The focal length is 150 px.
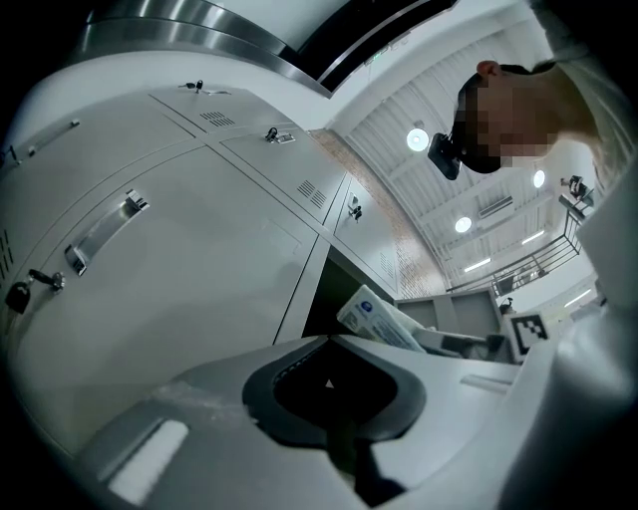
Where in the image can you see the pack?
(384, 322)

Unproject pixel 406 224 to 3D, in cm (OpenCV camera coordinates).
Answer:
(182.1, -68.4, 293.5)

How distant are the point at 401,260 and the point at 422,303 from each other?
162.4 centimetres

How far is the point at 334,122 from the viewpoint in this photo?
8.579 feet

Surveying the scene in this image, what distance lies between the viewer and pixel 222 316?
0.406 ft

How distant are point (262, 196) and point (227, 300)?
163 millimetres

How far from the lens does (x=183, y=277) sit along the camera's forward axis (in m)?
0.113

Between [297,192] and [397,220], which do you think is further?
[397,220]

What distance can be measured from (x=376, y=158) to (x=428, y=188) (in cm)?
163.3

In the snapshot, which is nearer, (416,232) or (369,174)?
(369,174)

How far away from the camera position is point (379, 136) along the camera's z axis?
298.8 centimetres

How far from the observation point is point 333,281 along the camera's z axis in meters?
0.338

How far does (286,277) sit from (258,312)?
2.27 inches

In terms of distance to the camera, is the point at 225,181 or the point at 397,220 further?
the point at 397,220

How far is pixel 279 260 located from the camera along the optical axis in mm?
194

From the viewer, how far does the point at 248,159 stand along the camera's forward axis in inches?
9.12

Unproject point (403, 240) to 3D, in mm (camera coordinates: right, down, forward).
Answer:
(1298, -253, 2200)

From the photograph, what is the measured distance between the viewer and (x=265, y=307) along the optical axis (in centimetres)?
15.7
